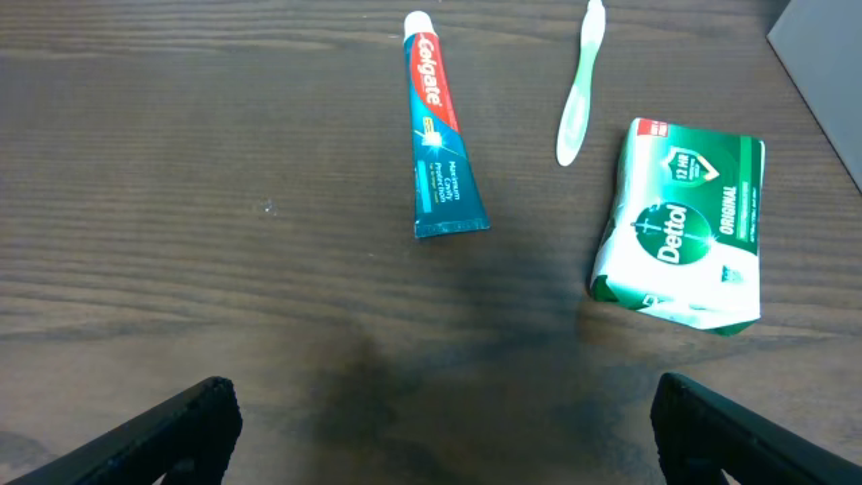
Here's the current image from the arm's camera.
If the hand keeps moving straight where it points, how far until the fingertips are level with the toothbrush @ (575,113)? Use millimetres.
164 mm

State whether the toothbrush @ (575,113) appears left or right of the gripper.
Right

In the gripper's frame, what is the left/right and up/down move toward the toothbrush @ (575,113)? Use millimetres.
Right 74 mm, then up 33 mm

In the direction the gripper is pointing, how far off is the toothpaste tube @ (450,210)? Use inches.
4.6 in

